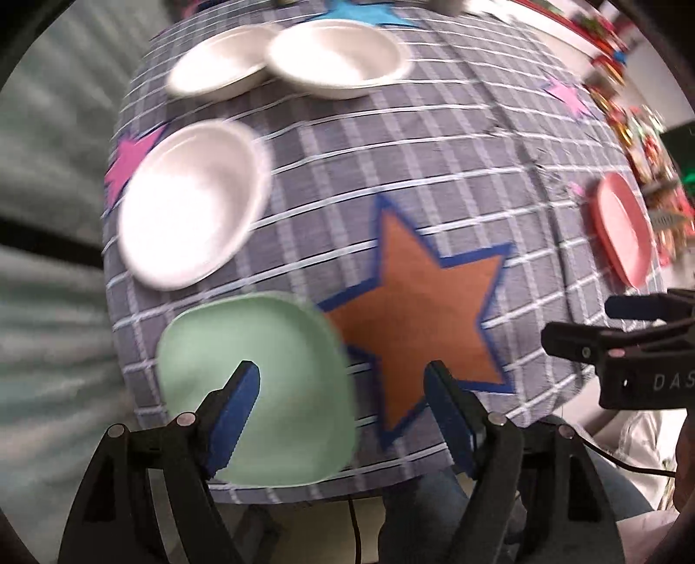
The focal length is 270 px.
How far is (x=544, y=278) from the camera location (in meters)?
0.19

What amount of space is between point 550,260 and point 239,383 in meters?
0.25

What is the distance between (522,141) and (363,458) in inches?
12.90

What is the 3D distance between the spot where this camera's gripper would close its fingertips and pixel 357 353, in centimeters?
5.7

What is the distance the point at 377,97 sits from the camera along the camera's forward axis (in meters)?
0.19

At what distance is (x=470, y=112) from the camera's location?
0.19m

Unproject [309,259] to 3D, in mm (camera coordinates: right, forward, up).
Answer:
(-25, 186, 24)

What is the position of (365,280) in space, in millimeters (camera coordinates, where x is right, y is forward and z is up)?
(15, 186, 9)

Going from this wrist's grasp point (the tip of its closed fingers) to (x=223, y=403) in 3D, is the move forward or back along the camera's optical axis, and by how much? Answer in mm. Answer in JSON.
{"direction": "back", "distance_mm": 52}

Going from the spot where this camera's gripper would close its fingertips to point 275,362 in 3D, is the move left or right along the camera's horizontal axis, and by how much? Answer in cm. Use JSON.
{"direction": "left", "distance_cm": 4.9}

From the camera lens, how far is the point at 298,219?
0.613 ft

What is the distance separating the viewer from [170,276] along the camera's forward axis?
0.584ft

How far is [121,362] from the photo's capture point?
0.592ft

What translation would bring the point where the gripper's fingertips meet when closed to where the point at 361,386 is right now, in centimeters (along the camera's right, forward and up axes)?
(1.3, 5.5, -3.3)

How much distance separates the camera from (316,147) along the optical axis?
0.19 meters

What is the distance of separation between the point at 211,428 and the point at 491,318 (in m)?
0.20

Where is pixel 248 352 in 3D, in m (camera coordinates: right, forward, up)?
(-0.070, 0.182, -0.043)

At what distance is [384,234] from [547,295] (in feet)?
0.52

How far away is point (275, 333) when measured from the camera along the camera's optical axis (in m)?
0.18

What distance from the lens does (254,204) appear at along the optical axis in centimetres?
17.2

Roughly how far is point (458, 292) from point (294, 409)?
15.0 cm

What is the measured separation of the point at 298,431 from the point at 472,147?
10.85 inches
